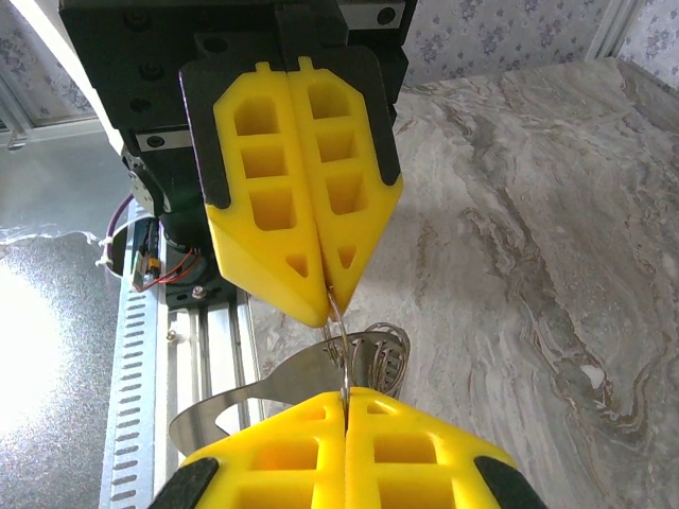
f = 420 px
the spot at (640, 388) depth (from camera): 35.9 centimetres.
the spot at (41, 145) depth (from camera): 59.8 centimetres.
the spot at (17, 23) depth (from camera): 54.8 centimetres.
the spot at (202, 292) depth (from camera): 41.8 centimetres.
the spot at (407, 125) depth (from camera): 61.7 centimetres.
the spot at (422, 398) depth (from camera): 35.8 centimetres.
